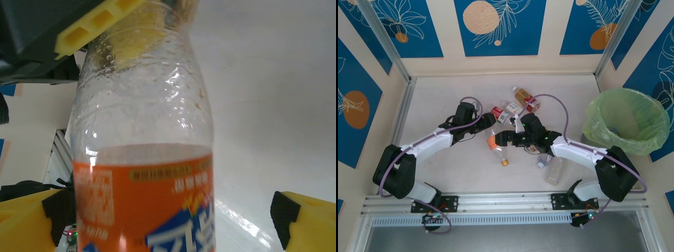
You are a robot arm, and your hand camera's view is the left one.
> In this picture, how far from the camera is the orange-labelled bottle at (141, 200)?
74 mm.
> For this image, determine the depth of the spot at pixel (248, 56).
210 mm.
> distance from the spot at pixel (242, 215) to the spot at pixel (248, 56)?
155 mm.
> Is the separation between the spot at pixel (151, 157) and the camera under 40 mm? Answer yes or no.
No.
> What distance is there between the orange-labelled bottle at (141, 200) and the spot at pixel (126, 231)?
12 mm.
